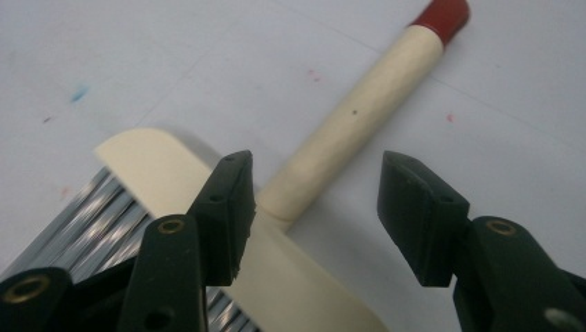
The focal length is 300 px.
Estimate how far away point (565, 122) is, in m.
0.14
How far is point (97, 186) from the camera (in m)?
0.16
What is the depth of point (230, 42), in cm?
17.9
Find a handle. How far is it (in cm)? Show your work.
Pixel: (408, 61)
Endpoints: (350, 93), (383, 122)
Size in pixels = sqrt((383 - 350)^2 + (122 - 93)^2) = 44 px
True size: about 2.2 cm
Depth = focal length * true size / size in pixels = 300 * 2.2 / 44 = 15.0 cm
